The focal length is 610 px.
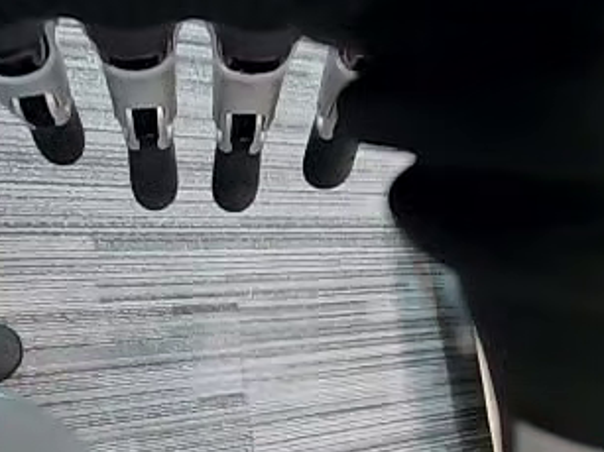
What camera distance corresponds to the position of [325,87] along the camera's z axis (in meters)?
0.130

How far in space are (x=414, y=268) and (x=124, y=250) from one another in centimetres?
38.5

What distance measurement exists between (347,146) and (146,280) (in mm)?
479

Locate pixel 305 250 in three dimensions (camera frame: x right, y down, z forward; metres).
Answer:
(0.003, 0.029, 0.711)

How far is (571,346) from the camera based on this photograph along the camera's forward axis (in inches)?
2.66

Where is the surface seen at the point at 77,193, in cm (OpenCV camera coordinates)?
(-21.8, -3.2, 57.4)

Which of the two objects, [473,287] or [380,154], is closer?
[473,287]

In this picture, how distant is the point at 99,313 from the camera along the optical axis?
0.565 metres

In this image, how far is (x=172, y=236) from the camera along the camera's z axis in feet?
2.035

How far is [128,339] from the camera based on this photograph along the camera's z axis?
578 millimetres

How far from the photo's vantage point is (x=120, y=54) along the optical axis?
0.418ft

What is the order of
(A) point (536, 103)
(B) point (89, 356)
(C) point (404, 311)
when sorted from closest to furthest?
(A) point (536, 103), (B) point (89, 356), (C) point (404, 311)

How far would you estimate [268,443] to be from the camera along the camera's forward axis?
0.646 meters

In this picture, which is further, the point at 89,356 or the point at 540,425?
the point at 89,356

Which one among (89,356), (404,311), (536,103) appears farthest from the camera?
(404,311)

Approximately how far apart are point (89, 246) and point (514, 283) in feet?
1.814

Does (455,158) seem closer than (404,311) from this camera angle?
Yes

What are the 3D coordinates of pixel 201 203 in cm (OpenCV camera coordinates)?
(-10.8, -2.4, 64.5)

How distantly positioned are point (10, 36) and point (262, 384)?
23.06 inches

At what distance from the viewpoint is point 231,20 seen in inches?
3.52

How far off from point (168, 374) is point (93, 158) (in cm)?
23.0

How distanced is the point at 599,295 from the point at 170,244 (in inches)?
22.77

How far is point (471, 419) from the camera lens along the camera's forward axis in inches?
32.67
